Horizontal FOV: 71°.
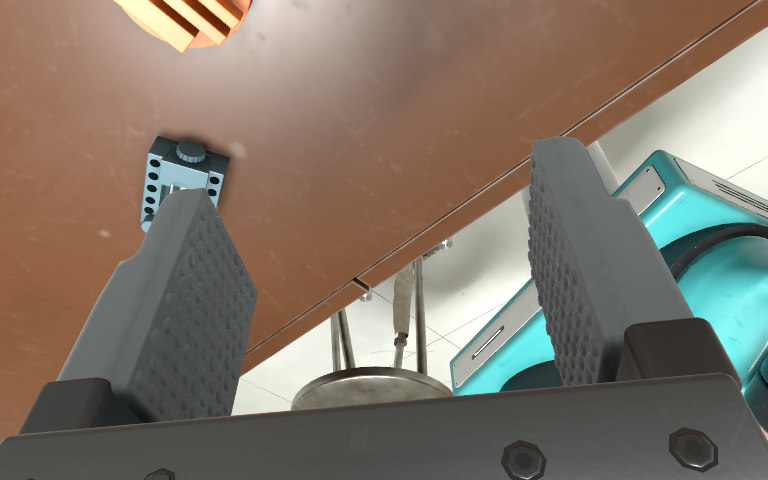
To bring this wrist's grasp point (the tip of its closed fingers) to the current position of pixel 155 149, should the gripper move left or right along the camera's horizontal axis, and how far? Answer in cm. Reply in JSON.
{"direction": "left", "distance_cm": 12.6}

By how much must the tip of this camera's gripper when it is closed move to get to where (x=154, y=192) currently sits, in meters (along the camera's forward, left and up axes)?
(0.183, 0.133, 0.024)

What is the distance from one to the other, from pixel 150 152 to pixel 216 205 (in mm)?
47

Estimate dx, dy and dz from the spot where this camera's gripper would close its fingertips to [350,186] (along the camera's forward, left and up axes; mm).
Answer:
(204, 19, 30)

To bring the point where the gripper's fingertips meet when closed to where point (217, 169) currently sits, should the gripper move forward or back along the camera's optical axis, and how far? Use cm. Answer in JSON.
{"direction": "forward", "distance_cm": 17.6}

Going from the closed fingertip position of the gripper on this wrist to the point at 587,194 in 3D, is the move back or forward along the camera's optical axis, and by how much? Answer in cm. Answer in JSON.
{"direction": "back", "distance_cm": 3.3}

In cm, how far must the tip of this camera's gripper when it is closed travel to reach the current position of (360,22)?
17.0

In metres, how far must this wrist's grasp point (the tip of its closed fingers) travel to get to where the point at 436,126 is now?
0.19

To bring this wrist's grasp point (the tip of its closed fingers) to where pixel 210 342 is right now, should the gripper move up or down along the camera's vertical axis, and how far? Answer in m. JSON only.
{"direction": "down", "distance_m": 0.026}

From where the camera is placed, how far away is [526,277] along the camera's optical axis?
187.1 centimetres

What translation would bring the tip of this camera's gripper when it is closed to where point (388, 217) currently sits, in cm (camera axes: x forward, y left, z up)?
(22.1, -0.5, 1.1)

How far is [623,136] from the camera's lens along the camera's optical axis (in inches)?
58.25

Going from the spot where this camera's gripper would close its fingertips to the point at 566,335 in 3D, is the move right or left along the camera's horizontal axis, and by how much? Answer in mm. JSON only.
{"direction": "right", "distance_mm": 36}

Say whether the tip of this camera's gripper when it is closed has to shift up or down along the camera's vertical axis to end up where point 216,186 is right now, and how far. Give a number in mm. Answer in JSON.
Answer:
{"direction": "up", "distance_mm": 28}

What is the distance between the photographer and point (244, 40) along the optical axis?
27.1cm

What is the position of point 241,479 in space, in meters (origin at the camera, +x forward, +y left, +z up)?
(0.063, 0.017, -0.028)

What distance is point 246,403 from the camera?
2438mm

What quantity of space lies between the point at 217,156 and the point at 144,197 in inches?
1.96

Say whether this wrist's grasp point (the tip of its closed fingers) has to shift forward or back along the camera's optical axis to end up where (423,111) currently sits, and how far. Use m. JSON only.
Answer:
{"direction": "forward", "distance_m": 0.168}
